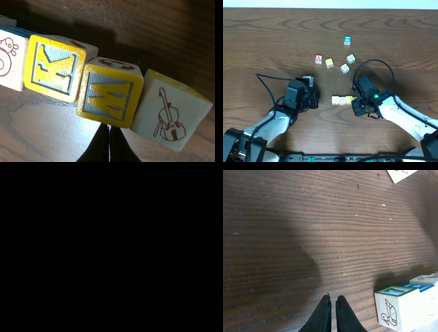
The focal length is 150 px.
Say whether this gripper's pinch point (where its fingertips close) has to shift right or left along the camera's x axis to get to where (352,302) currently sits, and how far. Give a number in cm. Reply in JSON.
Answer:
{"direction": "right", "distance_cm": 1.8}

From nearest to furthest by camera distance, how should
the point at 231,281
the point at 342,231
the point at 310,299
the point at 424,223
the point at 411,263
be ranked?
1. the point at 231,281
2. the point at 310,299
3. the point at 342,231
4. the point at 411,263
5. the point at 424,223

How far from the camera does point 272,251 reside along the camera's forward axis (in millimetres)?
102

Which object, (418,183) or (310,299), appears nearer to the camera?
(310,299)

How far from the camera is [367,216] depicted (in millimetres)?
150

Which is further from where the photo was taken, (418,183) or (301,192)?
(418,183)

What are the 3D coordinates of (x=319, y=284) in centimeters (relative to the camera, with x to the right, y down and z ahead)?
(-0.9, 2.6, 11.6)

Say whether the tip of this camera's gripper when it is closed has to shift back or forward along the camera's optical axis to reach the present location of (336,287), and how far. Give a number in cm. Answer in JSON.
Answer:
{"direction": "forward", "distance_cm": 2.8}

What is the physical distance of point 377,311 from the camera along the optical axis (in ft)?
0.459

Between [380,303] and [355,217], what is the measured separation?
85 millimetres

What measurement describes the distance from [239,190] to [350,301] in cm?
11.9

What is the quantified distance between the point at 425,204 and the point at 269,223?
217 mm

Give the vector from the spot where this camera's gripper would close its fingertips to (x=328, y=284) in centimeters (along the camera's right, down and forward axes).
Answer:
(-0.3, -0.7, 2.4)

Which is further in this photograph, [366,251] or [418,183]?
[418,183]

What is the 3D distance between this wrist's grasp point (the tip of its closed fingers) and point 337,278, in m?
0.032

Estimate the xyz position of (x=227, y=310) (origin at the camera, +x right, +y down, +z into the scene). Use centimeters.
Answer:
(-6.1, 3.5, 8.6)

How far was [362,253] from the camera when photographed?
0.141 m

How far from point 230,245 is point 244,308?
40mm

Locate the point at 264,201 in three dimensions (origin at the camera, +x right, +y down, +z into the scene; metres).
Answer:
(-0.046, -0.034, 0.102)

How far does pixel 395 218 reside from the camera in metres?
0.172

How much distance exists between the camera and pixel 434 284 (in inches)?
5.56

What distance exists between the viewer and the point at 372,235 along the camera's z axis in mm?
150

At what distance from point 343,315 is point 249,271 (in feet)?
0.216

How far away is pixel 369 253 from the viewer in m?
0.146

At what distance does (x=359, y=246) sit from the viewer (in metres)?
0.140

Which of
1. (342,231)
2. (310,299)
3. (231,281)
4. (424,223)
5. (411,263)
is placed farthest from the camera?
(424,223)

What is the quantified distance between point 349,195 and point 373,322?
0.124m
